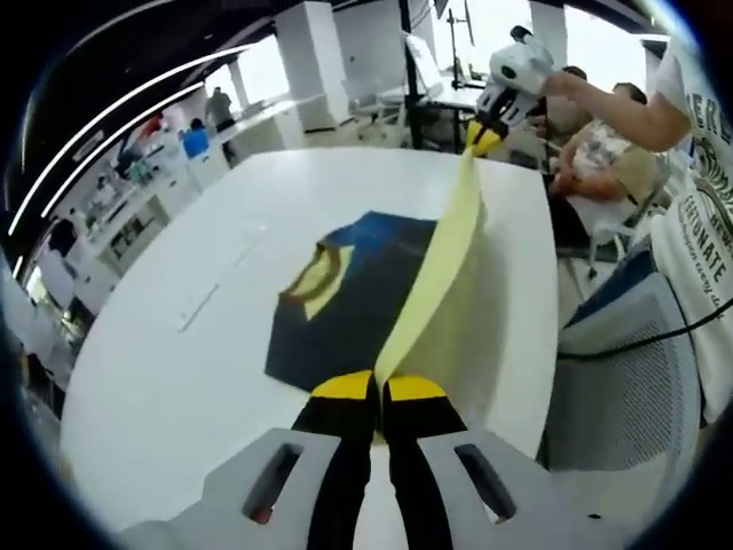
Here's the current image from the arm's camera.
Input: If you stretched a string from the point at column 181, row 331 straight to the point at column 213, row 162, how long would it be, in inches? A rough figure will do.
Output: ~86 in
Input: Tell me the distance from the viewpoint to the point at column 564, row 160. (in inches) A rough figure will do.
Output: ~29 in
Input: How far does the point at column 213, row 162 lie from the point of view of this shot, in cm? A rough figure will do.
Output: ~177 cm
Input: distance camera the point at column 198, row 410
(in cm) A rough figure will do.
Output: ~24 cm
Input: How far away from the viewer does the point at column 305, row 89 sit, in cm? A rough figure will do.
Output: ~309 cm
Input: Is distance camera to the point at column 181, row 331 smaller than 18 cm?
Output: No
